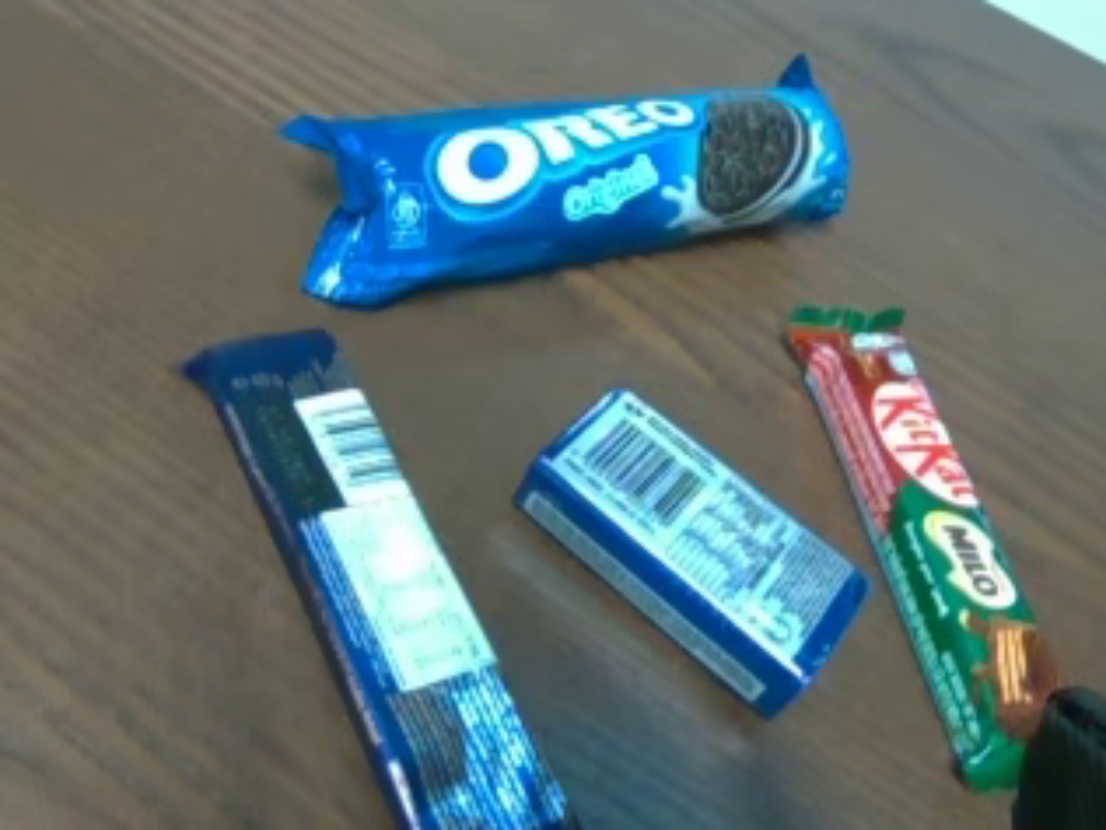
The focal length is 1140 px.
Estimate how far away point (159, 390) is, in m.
0.268
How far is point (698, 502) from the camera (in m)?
0.264
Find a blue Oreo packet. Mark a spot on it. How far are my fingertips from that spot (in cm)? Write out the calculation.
Where the fingertips would meet: pixel (483, 751), depth ≈ 9.5 cm
Blue Oreo packet: pixel (495, 190), depth ≈ 29.7 cm
Forward = object depth − fingertip depth = 29.7 − 9.5 = 20.2 cm
Right of the fingertips ≈ 0.1 cm
Down from the fingertips ≈ -7.5 cm
Distance = √(forward² + right² + down²) = √(20.2² + 0.1² + (-7.5)²) = 21.5 cm
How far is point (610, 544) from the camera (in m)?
0.258
